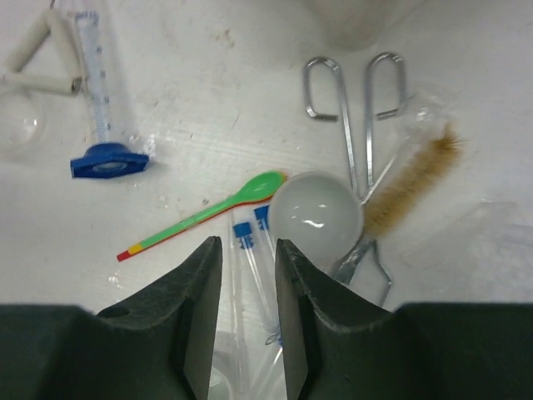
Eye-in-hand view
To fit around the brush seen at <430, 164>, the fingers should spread 2.5 centimeters.
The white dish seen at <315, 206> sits 25.8 centimeters from the camera.
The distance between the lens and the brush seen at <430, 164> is 26.4 centimeters.
